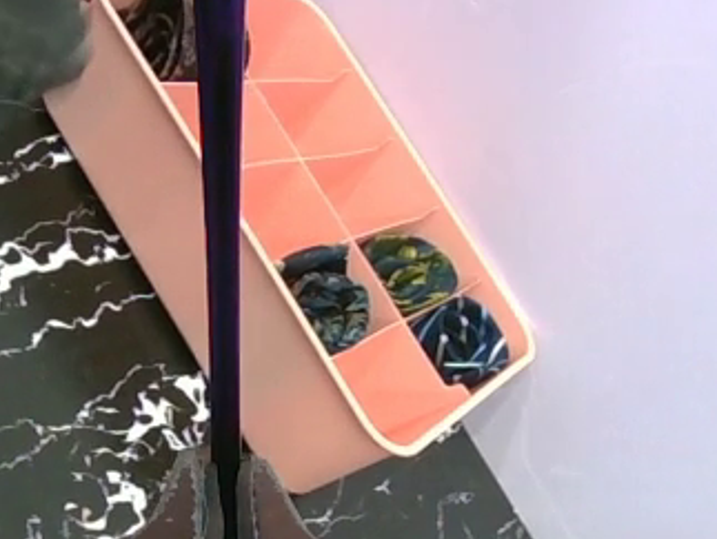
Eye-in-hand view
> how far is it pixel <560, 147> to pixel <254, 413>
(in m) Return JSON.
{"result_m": 0.278}
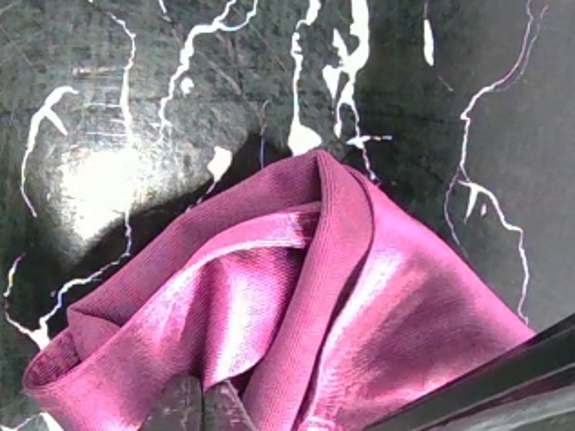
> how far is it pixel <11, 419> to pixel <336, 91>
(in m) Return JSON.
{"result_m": 0.106}
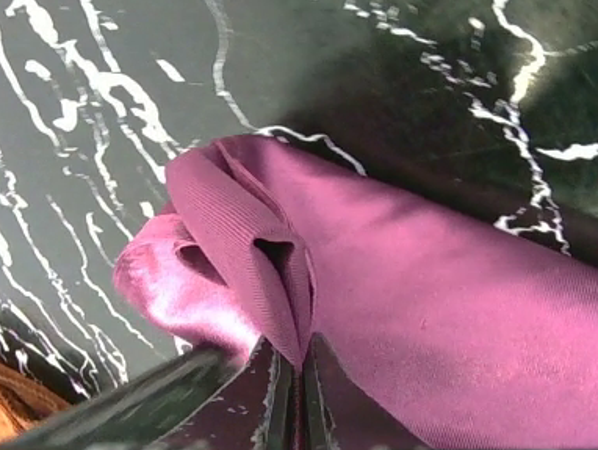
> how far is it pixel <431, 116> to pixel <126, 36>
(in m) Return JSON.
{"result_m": 0.109}
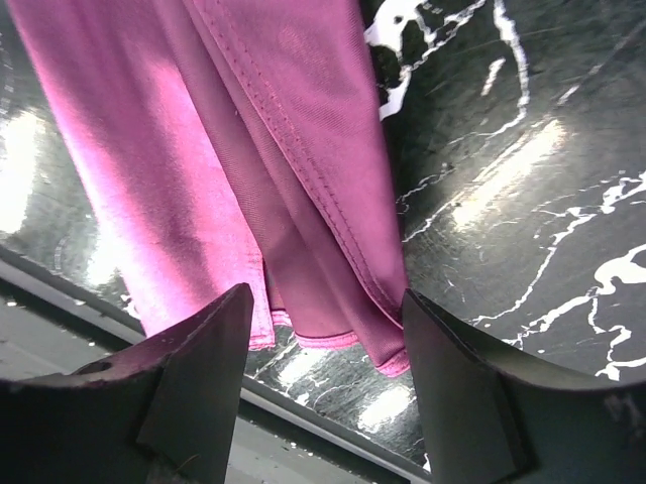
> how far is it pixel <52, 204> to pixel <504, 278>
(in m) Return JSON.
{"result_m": 0.206}
